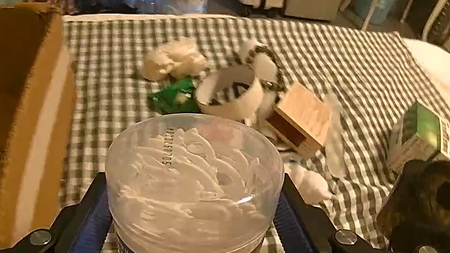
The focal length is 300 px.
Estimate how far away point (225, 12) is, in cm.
176.0
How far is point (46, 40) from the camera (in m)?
0.247
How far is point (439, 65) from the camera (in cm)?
53.3
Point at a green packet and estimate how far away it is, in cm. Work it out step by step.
Location: (177, 98)
Edge pixels: (148, 104), (194, 94)
Size in pixels = √((194 - 148)² + (104 - 94)²) = 47 px
Physical size ≈ 6.3 cm
Depth = focal length · physical size / size in pixels = 300 · 6.3 / 47 = 40.2 cm
